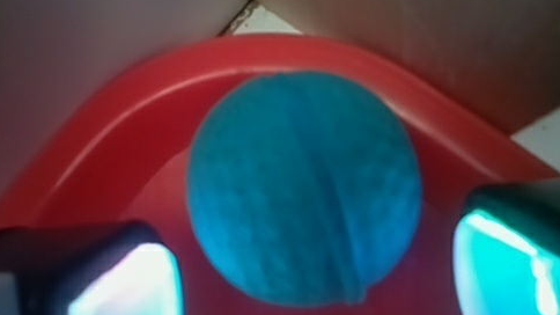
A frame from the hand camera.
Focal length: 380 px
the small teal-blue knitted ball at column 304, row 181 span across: 0.035 m
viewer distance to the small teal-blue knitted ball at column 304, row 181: 0.049 m
